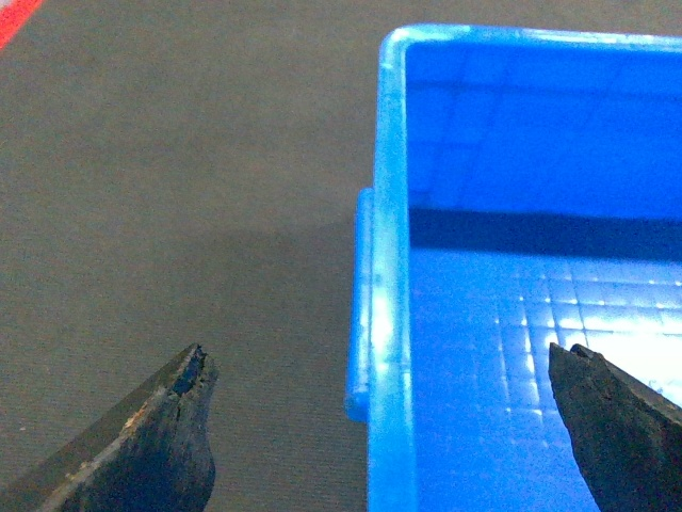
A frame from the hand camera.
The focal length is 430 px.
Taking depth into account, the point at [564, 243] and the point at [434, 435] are 20.5 centimeters apart.
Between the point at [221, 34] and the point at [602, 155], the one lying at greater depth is the point at [221, 34].
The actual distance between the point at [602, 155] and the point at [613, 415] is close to 29.6 centimeters.
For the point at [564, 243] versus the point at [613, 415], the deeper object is the point at [564, 243].
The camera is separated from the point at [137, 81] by 50.3 centimeters.
